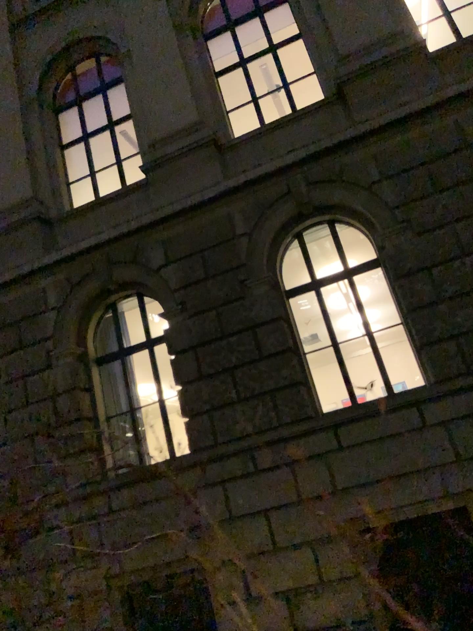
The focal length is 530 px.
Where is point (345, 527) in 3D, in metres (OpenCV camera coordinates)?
(0.20, 0.40, 0.97)

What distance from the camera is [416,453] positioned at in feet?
4.17

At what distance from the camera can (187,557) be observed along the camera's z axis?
56.7 inches

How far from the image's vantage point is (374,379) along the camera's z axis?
1.46m

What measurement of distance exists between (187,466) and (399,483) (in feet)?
1.96

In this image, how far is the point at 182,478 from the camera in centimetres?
133

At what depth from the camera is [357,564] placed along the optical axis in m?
0.96

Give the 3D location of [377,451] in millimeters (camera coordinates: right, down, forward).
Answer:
(311, 312, 1160)

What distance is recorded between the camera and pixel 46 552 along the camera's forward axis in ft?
4.56

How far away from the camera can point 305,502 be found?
116cm

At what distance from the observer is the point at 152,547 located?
1.48 m

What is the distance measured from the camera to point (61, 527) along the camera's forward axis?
1403 mm

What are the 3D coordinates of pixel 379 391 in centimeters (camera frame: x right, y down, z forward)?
(40, 23, 148)

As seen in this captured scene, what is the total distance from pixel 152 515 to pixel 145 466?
0.58 feet
